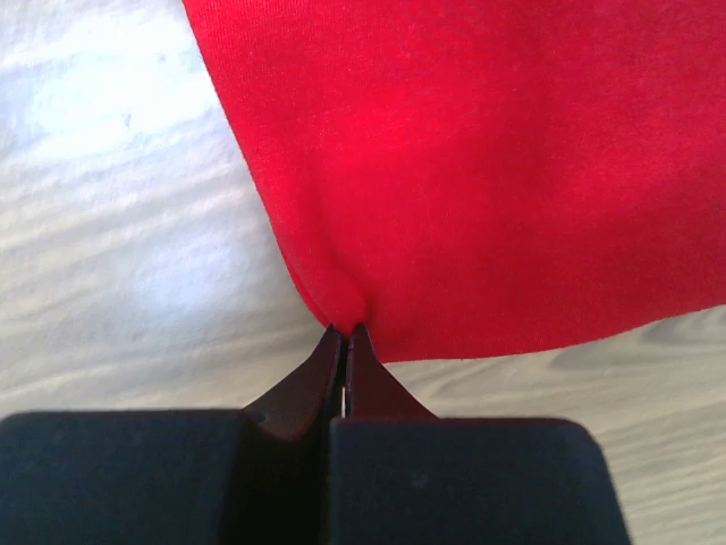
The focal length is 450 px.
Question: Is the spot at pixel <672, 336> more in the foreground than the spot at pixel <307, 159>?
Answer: no

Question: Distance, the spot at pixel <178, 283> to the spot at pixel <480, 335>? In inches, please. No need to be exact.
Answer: around 4 inches

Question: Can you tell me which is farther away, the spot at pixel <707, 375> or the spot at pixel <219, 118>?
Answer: the spot at pixel <707, 375>

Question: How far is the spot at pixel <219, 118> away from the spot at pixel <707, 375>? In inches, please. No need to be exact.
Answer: around 8 inches

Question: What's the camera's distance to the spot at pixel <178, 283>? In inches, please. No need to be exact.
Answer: around 6 inches

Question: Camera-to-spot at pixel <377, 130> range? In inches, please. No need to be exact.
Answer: around 5 inches

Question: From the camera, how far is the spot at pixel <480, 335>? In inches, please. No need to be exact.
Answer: around 6 inches

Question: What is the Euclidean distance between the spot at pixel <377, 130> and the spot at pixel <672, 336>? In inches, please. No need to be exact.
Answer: around 5 inches

